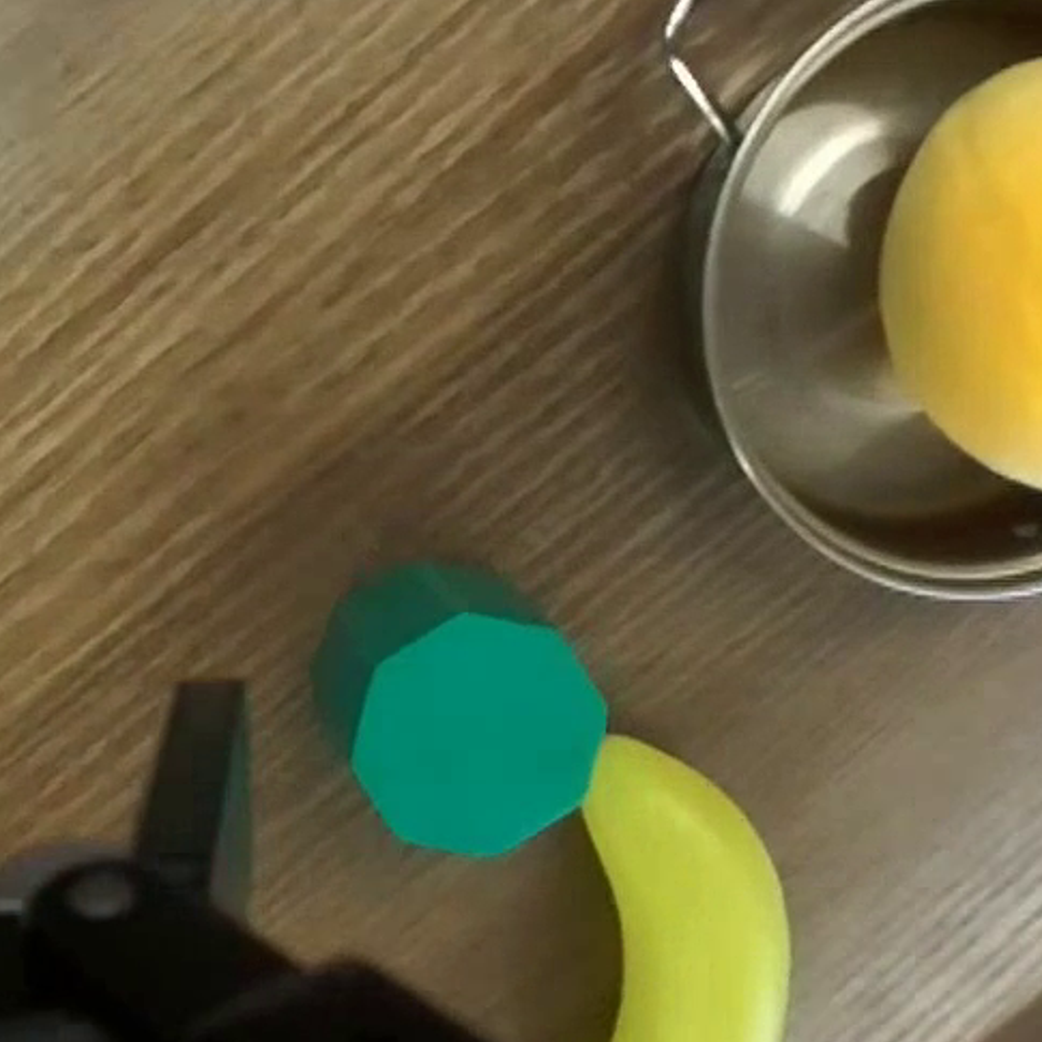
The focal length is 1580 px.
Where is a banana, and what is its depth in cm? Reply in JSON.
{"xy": [703, 927], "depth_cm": 27.8}
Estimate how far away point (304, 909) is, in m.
0.30
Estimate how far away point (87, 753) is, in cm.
28.5
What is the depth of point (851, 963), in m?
0.32
